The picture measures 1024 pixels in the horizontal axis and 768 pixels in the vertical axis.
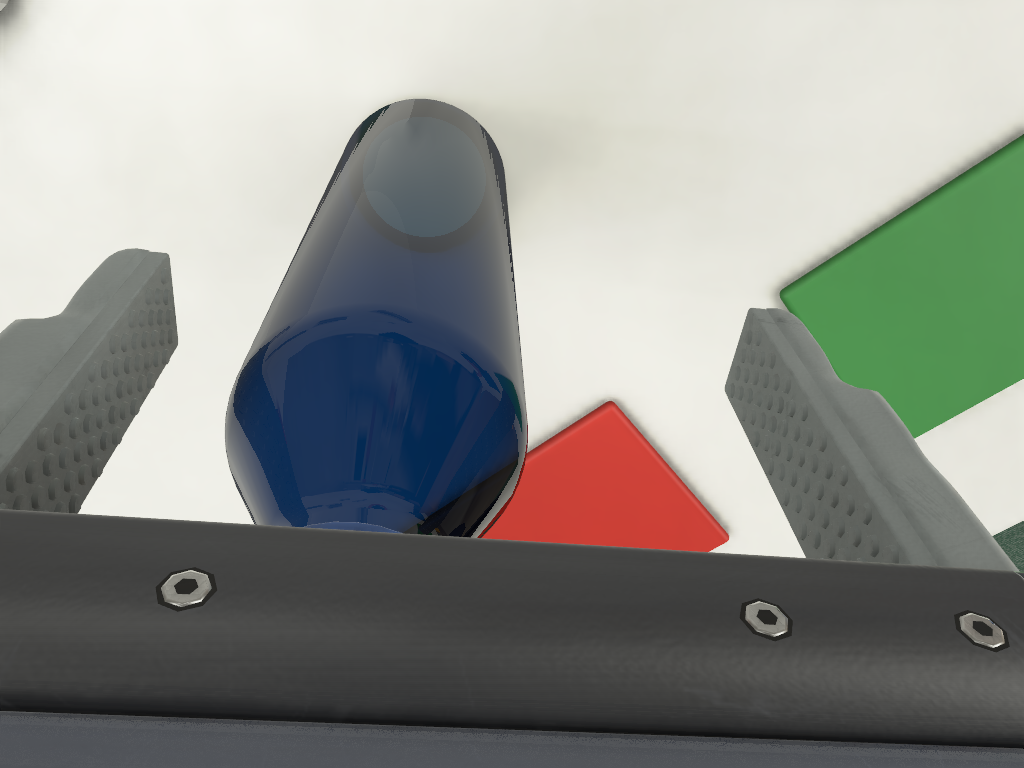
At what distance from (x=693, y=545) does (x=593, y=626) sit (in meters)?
0.288

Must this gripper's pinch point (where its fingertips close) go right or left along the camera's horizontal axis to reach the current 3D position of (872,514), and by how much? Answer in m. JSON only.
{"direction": "right", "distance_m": 0.059}

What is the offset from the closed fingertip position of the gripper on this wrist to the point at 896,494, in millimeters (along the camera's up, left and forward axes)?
(-27, -63, -49)

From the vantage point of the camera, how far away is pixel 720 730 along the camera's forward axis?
0.213 ft

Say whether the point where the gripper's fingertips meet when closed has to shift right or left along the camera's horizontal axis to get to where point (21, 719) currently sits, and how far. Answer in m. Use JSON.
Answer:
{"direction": "left", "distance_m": 0.025}

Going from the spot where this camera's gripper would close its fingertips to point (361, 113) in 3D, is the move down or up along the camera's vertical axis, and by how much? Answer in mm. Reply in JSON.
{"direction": "up", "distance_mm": 71}

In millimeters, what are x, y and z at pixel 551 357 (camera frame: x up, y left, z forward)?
(10, -14, 301)

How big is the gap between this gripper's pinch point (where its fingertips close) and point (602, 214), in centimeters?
12.4

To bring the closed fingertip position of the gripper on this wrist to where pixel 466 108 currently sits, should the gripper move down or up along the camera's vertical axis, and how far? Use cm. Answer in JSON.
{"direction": "up", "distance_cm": 7.3}

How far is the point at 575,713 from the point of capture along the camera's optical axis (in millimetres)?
63

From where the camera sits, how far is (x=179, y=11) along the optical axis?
9.28 inches

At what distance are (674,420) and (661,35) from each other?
140mm

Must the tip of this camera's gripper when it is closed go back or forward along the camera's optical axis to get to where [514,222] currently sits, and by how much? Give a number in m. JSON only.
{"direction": "forward", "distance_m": 0.110}

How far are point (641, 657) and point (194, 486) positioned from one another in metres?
0.293

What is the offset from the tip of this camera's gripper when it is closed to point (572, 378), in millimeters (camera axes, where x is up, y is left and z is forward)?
(-10, -32, 143)

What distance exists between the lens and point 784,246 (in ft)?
0.921

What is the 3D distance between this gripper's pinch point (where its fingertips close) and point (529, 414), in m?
0.153

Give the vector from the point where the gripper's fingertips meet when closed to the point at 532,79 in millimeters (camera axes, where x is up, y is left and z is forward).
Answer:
(81, -16, 86)

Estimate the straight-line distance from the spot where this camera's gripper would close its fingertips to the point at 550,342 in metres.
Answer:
0.136

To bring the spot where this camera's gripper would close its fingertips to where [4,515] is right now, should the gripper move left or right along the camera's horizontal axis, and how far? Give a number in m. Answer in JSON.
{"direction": "left", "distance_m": 0.036}
